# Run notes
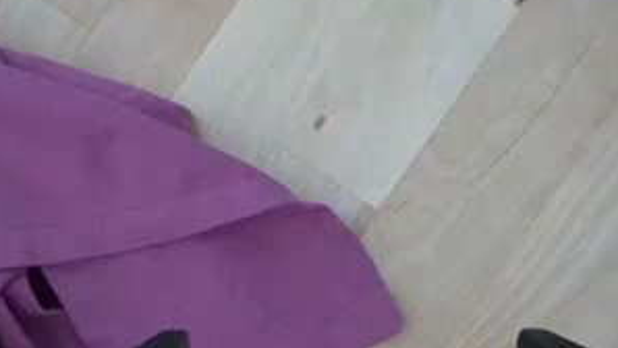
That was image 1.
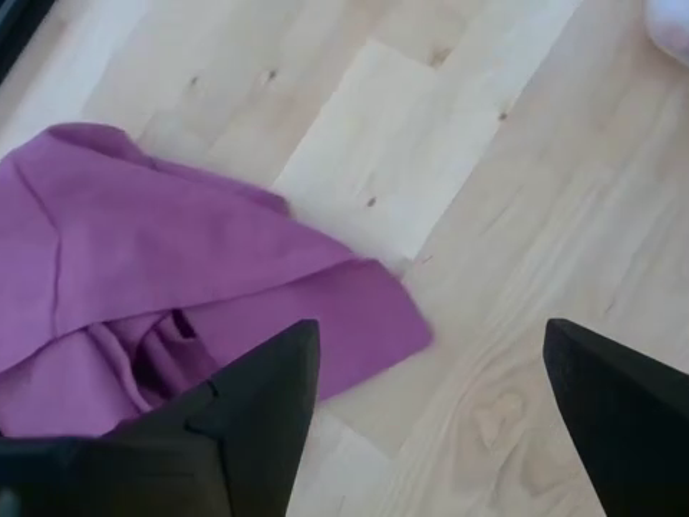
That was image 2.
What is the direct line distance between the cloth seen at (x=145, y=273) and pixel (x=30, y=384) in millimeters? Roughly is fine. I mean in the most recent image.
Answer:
84 mm
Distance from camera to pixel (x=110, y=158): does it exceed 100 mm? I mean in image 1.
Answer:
Yes
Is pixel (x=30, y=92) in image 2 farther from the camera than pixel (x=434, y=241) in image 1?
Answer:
Yes
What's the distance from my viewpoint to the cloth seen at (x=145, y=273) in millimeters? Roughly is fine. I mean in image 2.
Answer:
251 mm
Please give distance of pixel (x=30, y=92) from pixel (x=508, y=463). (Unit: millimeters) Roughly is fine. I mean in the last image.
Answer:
373 mm
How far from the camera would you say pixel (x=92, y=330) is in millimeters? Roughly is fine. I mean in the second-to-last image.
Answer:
240 mm
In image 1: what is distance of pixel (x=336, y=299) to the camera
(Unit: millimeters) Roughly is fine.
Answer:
236 mm
